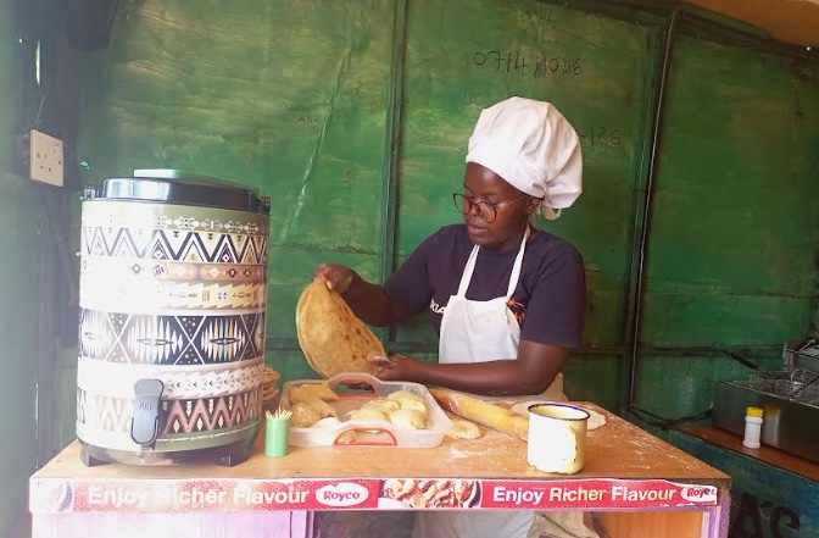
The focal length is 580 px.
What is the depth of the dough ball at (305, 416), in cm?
110.5
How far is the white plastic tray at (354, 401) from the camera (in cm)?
105.9
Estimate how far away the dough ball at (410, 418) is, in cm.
109.9
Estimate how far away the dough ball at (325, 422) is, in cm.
106.7
